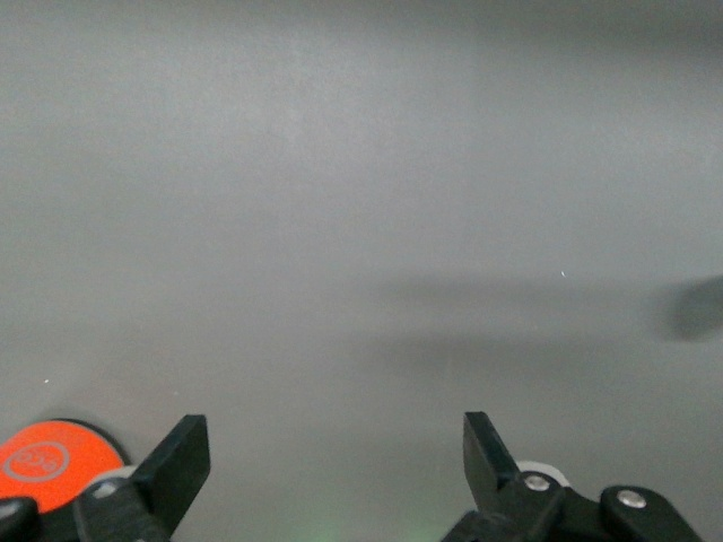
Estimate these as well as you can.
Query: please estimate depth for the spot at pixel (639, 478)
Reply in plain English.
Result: Roughly 24.5 in from the viewpoint.
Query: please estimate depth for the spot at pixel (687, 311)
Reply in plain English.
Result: Roughly 22.2 in from the viewpoint.
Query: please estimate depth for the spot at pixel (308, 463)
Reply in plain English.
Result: Roughly 25.0 in from the viewpoint.
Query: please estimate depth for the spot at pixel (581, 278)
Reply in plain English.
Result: Roughly 22.0 in from the viewpoint.
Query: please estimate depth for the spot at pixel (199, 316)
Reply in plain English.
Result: Roughly 23.1 in from the viewpoint.
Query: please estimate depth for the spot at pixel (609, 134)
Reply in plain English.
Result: Roughly 20.4 in from the viewpoint.
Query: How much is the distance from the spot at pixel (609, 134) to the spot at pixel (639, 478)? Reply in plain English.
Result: 18.9 in or so.
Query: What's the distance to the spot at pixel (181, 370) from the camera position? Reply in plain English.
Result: The depth is 23.9 in.
